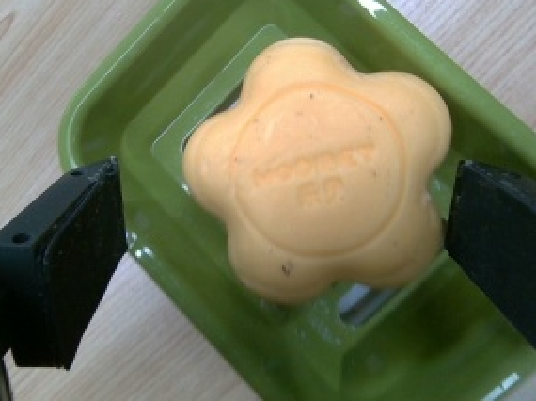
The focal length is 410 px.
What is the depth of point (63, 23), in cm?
14.9
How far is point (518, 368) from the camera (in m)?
0.09
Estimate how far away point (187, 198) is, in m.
0.13
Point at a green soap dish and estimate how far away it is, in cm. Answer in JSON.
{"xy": [100, 110], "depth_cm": 11.0}
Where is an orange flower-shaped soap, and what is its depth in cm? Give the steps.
Position in the image: (322, 166)
Opposite edges: (182, 160), (430, 182)
Apparent span = √((430 - 182)² + (182 - 160)²) = 249 px
Physical span ≈ 4.9 cm
Depth = focal length · physical span / apparent span = 410 · 4.9 / 249 = 8.1 cm
